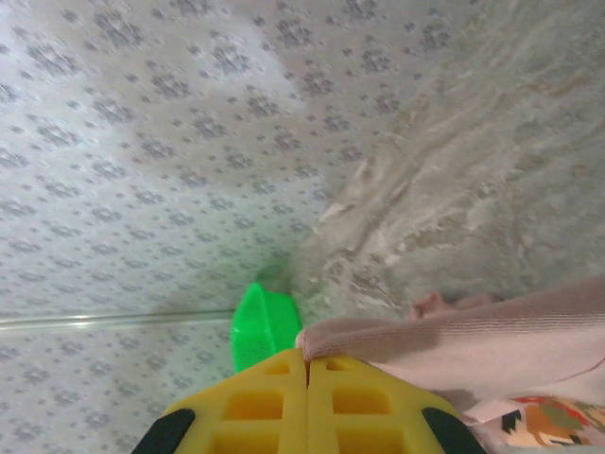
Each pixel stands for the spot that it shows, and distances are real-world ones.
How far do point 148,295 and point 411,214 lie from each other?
69.6 cm

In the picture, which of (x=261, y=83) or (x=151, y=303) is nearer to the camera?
(x=261, y=83)

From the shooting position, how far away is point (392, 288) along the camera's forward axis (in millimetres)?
606

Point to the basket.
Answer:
[260, 330]

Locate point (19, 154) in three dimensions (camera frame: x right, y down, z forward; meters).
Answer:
(-0.397, -0.102, 0.510)

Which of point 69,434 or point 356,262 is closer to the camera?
point 356,262

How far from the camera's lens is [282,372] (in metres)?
0.081

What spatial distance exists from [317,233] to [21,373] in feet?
2.421

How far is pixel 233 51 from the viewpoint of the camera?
462 mm

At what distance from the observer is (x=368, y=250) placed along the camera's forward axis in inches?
26.34

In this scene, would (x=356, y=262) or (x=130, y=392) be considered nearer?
(x=356, y=262)

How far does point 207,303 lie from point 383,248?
61.9 centimetres

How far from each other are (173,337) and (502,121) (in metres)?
0.932

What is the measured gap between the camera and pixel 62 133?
0.500 meters

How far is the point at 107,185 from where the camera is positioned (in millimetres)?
597

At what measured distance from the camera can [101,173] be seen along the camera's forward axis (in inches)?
22.61

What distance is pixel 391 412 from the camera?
0.214 feet

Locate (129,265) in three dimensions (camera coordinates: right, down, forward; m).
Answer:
(-0.381, 0.083, 0.802)
